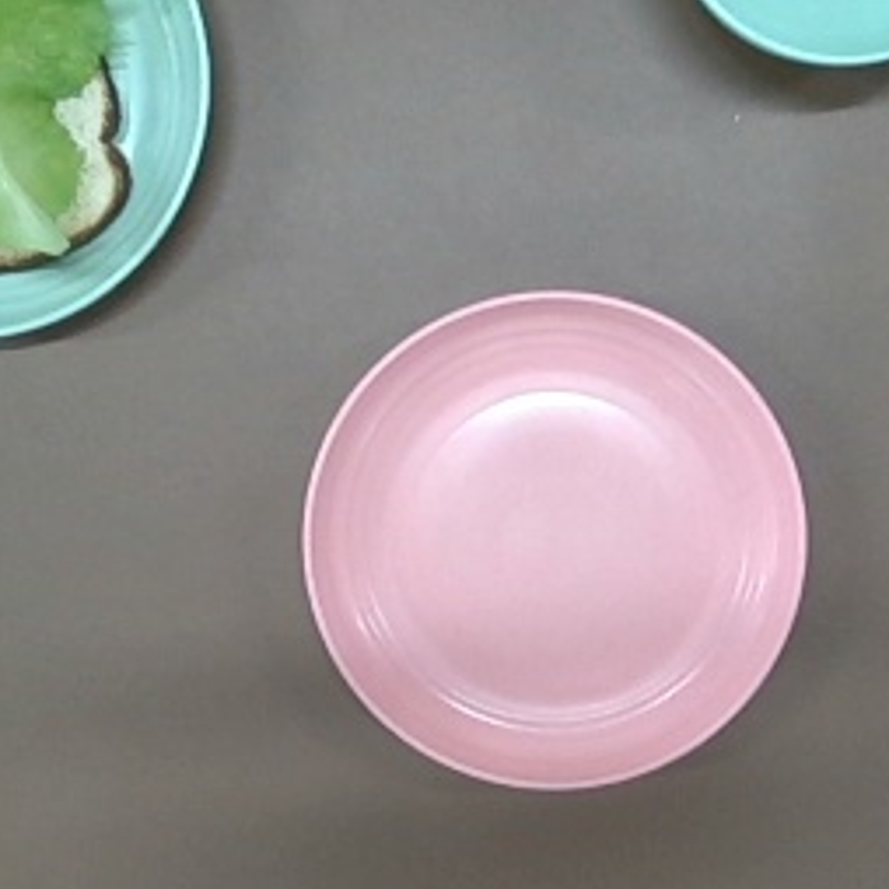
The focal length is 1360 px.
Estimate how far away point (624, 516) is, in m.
0.552
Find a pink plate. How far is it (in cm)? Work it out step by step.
Location: (551, 495)
Opposite edges: (306, 542), (806, 542)
Size in the image = 806 − 306 = 500 px
Actual size ≈ 19.7 cm
Distance = focal length × actual size / size in the image = 1360 × 19.7 / 500 = 53.6 cm
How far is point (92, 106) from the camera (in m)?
0.530
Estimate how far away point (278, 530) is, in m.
0.560
